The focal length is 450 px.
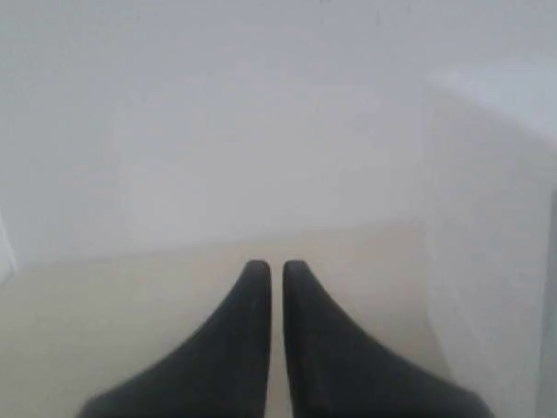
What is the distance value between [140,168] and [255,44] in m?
0.192

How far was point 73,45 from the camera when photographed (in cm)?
46.7

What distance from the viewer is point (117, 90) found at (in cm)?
48.5

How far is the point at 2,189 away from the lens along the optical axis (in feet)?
1.758

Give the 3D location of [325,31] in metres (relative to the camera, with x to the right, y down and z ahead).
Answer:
(0.048, -0.181, 0.457)

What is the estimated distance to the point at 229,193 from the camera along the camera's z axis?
532 mm

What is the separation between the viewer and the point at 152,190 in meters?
0.533

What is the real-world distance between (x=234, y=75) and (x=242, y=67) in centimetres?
1.3

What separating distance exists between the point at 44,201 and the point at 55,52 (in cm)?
17.5

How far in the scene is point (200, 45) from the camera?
0.464 metres

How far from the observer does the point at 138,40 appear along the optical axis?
463 mm

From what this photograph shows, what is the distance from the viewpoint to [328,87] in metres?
0.481

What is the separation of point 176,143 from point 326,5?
0.714 ft

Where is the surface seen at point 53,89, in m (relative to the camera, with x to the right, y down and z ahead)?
(-0.241, -0.128, 0.486)

